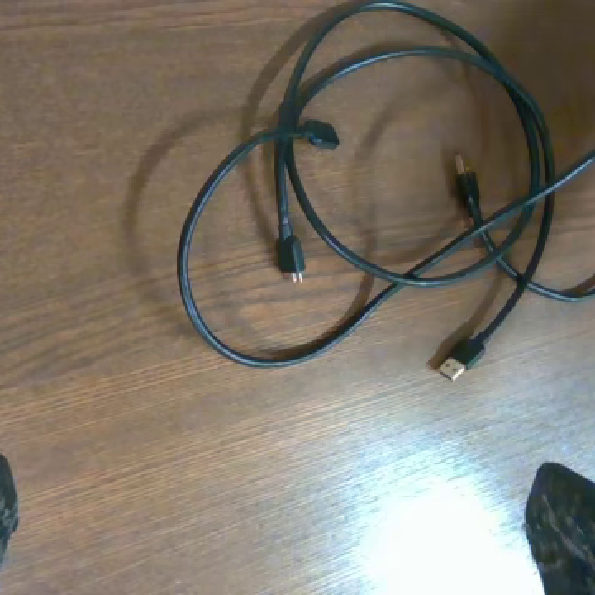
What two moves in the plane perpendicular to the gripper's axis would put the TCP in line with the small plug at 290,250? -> You'd move 0.5 centimeters to the right and 4.0 centimeters down.
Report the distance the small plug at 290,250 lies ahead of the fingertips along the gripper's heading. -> Something like 22.1 centimeters.
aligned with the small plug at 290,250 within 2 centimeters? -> No
